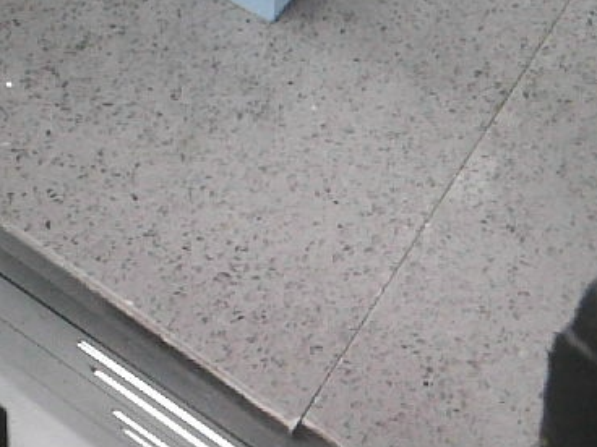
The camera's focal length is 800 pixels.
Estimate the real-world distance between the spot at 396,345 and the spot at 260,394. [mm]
About 54mm.
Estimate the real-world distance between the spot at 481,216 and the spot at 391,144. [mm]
About 47mm.
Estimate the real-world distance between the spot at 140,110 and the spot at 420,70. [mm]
About 125mm.
